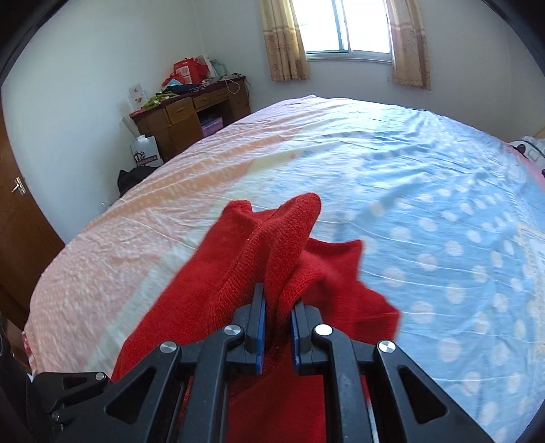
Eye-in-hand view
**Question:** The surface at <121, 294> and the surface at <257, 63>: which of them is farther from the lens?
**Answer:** The surface at <257, 63>

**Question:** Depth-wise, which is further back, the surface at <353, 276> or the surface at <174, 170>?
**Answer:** The surface at <174, 170>

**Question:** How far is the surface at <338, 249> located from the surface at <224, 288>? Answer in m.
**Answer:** 0.157 m

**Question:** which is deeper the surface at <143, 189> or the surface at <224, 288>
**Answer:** The surface at <143, 189>

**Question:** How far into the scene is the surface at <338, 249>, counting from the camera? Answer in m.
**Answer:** 0.236 m

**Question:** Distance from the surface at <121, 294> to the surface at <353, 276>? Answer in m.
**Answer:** 0.311 m

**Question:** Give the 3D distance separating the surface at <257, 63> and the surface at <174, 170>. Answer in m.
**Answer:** 1.953 m

